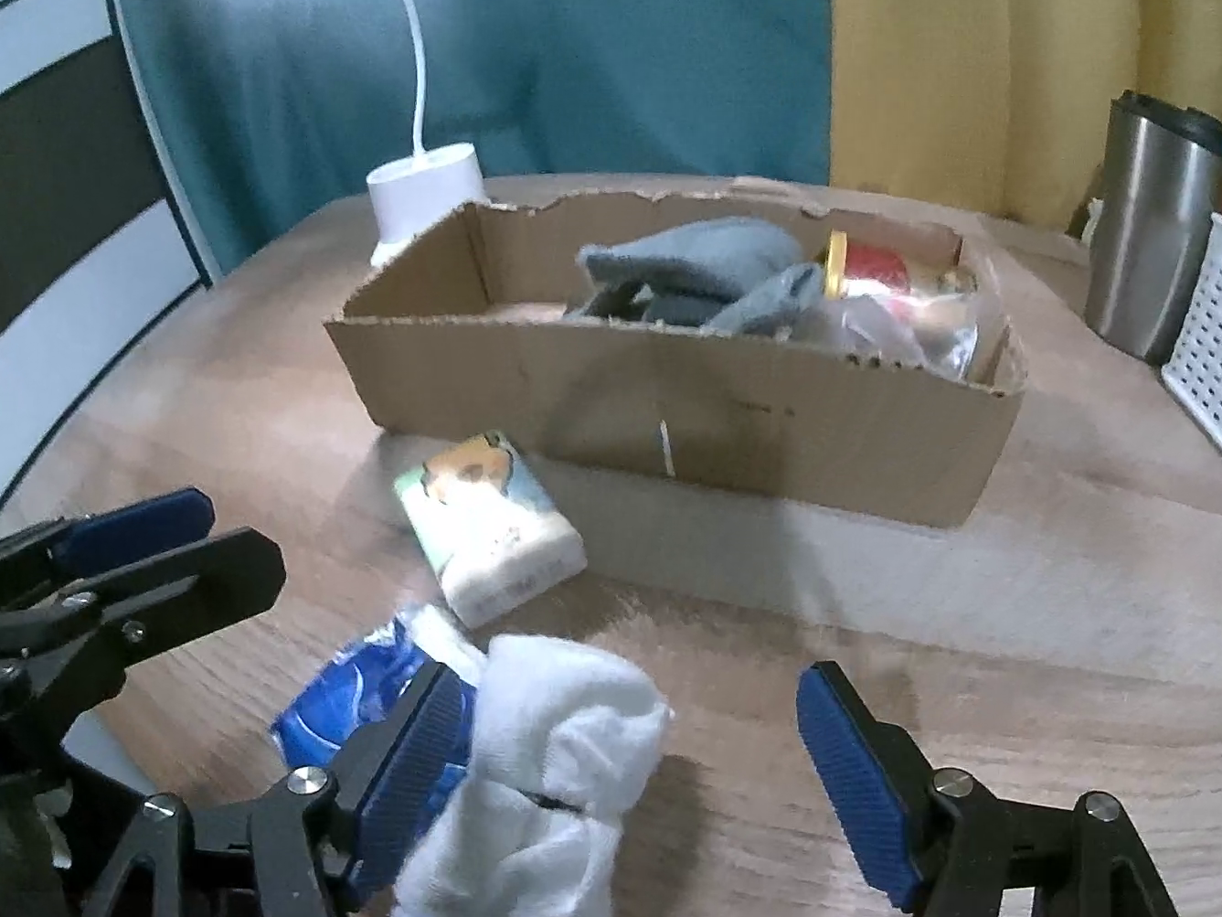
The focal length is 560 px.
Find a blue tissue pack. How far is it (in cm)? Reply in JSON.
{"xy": [344, 699], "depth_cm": 14.3}
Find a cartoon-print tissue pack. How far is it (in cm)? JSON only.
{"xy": [490, 526], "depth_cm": 17.5}
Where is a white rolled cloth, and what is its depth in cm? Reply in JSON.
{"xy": [544, 805], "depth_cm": 11.3}
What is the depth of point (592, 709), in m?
0.126
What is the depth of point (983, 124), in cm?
31.4
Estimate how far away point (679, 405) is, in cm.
17.6
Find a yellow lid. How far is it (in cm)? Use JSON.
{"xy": [836, 265], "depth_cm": 18.9}
